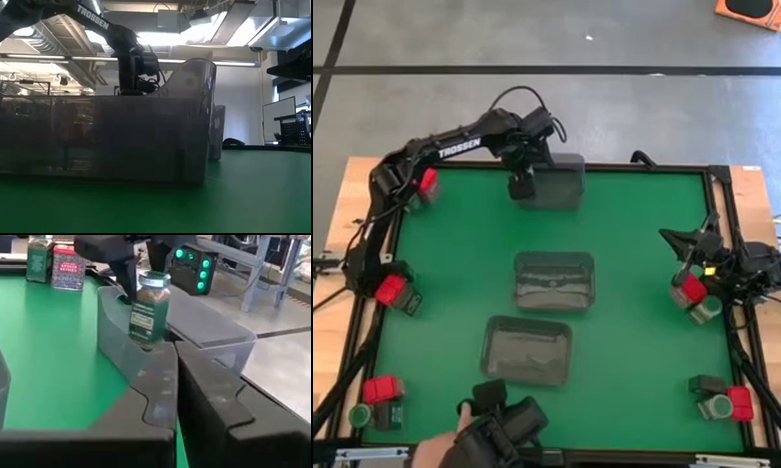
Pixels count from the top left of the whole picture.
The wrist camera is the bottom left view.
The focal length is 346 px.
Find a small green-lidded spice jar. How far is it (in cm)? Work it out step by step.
Location: (149, 306)
Edge pixels: (131, 307), (167, 312)
Apparent size = √((167 - 131)² + (312 - 307)²) = 36 px
Actual size ≈ 5.3 cm
Depth = focal length × actual size / apparent size = 346 × 5.3 / 36 = 50.9 cm
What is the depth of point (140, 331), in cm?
50.3
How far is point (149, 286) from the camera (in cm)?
48.1
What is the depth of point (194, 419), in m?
0.080
